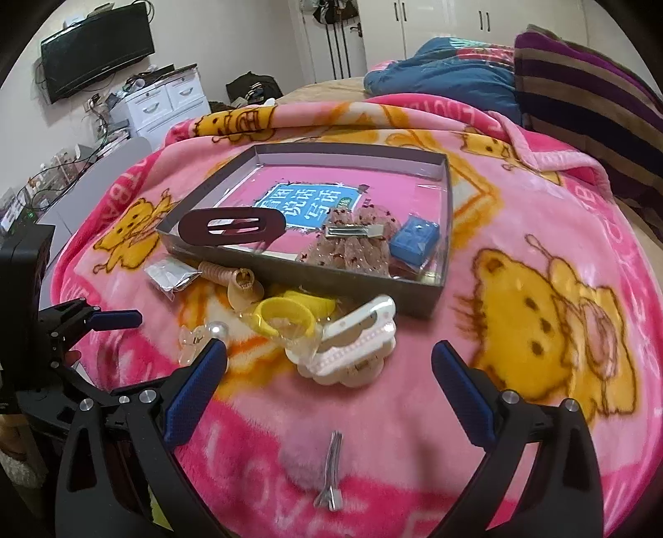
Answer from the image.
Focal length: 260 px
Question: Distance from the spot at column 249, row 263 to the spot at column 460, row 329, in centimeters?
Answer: about 17.5 centimeters

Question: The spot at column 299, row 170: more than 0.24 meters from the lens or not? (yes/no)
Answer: yes

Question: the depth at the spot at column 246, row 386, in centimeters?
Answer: about 16.2 centimeters

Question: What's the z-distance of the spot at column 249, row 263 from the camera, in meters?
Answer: about 0.203 meters

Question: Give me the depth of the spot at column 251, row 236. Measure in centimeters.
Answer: about 22.8 centimeters

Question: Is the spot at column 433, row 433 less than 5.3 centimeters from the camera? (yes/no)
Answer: no

